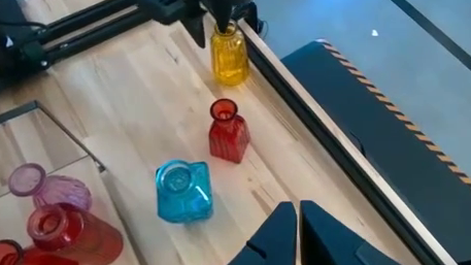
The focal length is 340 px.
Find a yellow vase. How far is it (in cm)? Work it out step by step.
Location: (230, 59)
Edges: (211, 55), (247, 52)
Span in the image = √((247 - 211)² + (55 - 52)²) = 36 px
Real span ≈ 5.9 cm
Distance from the camera = focal length · real span / span in the image = 340 · 5.9 / 36 = 55.7 cm
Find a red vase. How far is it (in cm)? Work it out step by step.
Location: (230, 132)
Edges: (209, 130), (248, 130)
Span in the image = 248 - 209 = 39 px
Real span ≈ 5.9 cm
Distance from the camera = focal length · real span / span in the image = 340 · 5.9 / 39 = 51.4 cm
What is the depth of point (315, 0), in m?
1.88
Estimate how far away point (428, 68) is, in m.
1.69
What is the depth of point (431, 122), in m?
1.57
